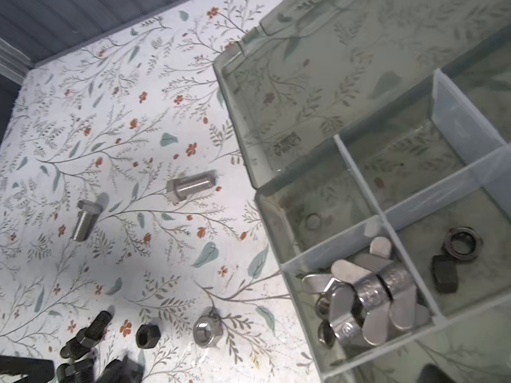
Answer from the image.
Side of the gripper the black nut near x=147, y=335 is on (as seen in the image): left
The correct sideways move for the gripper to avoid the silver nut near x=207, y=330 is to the right.
